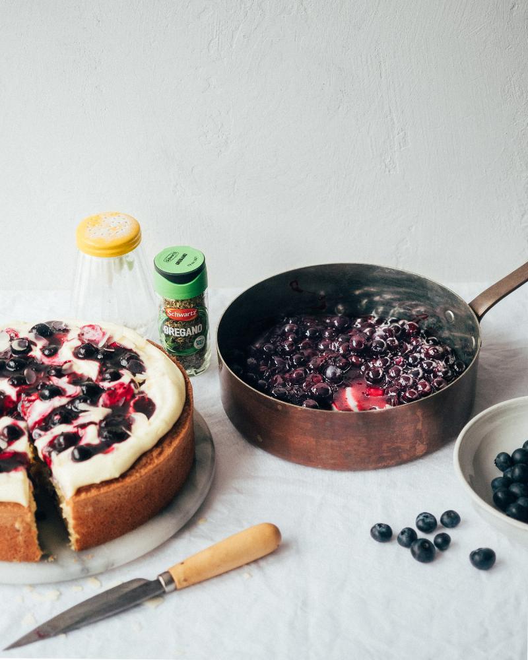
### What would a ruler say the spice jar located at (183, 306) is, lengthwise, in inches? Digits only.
4.3

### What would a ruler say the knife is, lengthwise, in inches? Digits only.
8.0

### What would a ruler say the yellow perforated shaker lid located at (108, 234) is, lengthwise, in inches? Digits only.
2.1

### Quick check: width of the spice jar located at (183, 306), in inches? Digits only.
1.6

